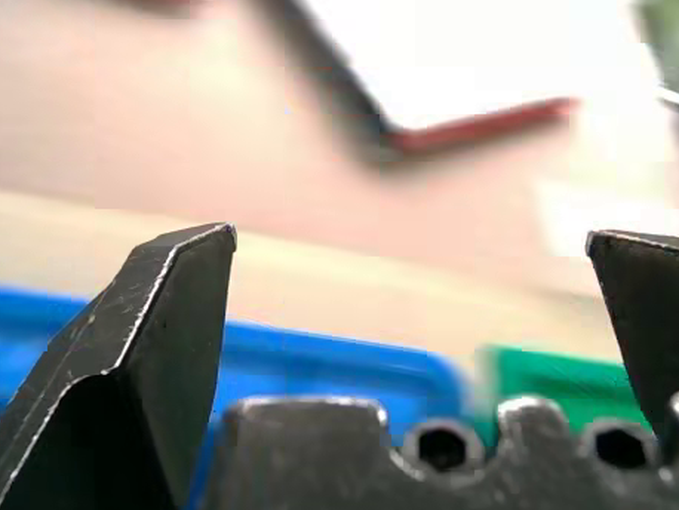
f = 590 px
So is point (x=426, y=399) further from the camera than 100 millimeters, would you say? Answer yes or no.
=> Yes
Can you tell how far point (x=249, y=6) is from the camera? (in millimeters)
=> About 362 millimeters from the camera.
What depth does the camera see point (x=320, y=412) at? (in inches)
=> That's 2.1 inches.
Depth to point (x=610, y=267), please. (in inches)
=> Point (x=610, y=267) sits about 3.7 inches away.
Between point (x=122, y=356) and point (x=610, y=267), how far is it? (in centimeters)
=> roughly 7.6 centimeters
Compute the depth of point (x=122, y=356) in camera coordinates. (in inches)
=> Point (x=122, y=356) sits about 2.4 inches away.
